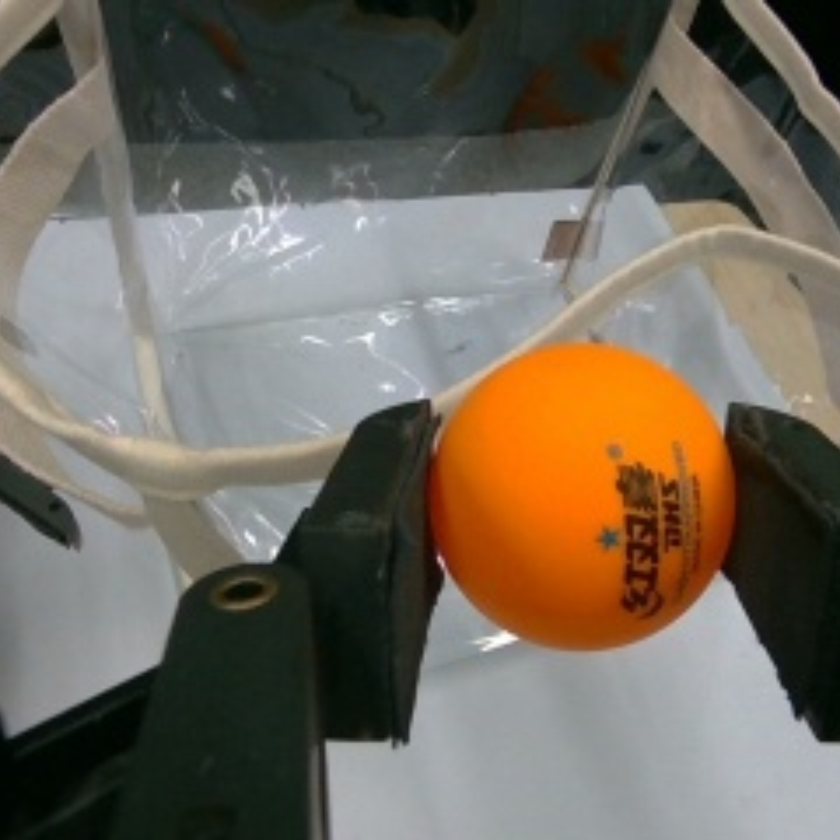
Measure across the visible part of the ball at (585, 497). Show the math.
Physical size ≈ 3.6 cm
Edges: (432, 497), (733, 497)
Size in the image = 733 − 432 = 301 px
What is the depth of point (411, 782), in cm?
29.3
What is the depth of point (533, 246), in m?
0.47
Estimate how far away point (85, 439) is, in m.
0.13
